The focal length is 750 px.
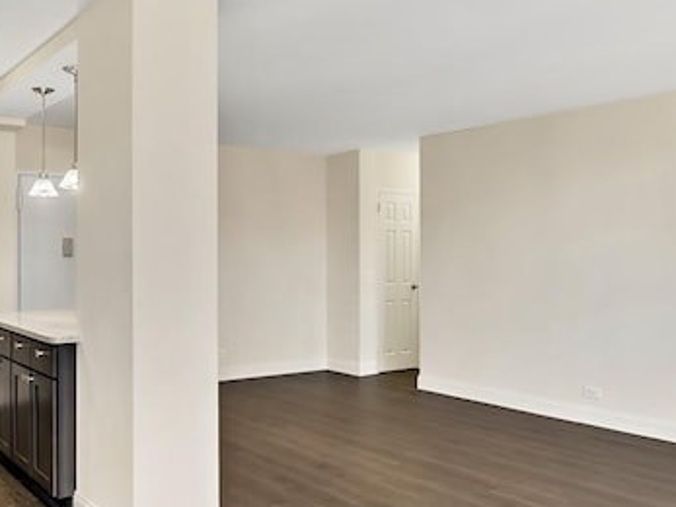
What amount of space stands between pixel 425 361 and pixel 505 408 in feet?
3.27

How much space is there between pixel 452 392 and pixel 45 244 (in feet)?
12.4

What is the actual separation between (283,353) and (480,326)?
7.42 ft

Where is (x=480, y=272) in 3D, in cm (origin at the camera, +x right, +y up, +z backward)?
(120, -16, -658)

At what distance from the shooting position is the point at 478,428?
18.4 ft

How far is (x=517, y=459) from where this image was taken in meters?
4.76

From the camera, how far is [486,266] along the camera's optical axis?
653cm

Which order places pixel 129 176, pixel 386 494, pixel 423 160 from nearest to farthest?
pixel 129 176, pixel 386 494, pixel 423 160

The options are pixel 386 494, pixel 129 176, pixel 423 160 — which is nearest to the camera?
pixel 129 176

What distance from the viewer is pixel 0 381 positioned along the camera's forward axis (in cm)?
409

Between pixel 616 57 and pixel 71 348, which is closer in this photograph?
pixel 71 348

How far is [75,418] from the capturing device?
340cm

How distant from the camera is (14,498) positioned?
3.66m

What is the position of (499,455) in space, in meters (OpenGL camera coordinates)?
(1.00, -1.27, -4.84)

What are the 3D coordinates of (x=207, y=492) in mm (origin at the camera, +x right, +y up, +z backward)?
(-559, -1018, -3130)

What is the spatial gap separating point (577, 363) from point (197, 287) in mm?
3715

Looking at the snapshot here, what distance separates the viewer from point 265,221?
7.75 metres

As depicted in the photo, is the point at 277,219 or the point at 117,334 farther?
the point at 277,219

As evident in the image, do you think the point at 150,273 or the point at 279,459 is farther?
the point at 279,459

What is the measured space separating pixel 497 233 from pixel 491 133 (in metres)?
0.84

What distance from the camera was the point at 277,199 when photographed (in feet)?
25.8

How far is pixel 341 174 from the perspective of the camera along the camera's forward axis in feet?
26.4

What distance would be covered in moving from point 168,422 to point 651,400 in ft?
12.3
